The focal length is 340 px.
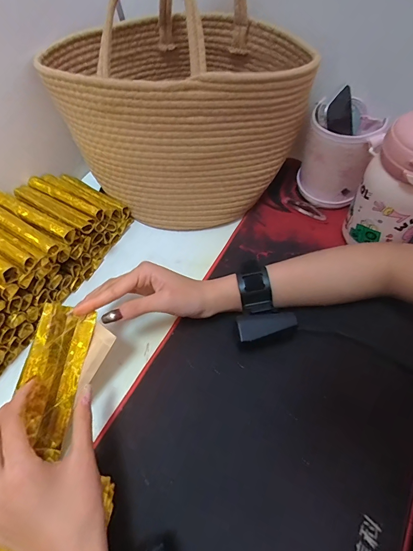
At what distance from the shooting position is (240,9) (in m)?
0.409

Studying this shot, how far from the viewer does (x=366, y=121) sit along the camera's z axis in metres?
0.464

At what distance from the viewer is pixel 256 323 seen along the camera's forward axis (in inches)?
14.84

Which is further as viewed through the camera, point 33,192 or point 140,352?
point 33,192

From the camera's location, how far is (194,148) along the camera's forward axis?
410 mm

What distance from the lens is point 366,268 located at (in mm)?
371

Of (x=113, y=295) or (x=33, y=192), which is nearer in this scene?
(x=113, y=295)

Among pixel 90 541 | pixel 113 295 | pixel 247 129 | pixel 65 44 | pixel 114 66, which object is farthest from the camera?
pixel 114 66

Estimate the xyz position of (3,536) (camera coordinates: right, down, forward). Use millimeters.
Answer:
(-153, 197, 275)

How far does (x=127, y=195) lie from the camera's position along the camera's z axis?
0.480 metres

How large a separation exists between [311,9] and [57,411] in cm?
46.3

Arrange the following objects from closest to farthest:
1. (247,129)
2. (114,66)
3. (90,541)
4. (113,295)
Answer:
(90,541) → (113,295) → (247,129) → (114,66)

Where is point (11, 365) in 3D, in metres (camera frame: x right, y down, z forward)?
(-0.226, 0.104, 0.411)

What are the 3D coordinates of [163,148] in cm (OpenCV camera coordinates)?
(-5.2, -15.5, 41.4)

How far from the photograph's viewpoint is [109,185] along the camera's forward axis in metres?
0.486

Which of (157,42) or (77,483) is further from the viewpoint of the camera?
(157,42)

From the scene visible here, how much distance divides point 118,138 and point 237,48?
0.681 feet

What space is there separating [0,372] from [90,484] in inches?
7.57

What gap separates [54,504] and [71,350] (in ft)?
0.426

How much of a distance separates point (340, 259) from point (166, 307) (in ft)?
0.655

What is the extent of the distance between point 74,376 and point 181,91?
31.5 centimetres

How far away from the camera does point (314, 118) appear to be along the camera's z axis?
0.431 m

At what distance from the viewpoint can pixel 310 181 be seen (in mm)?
488
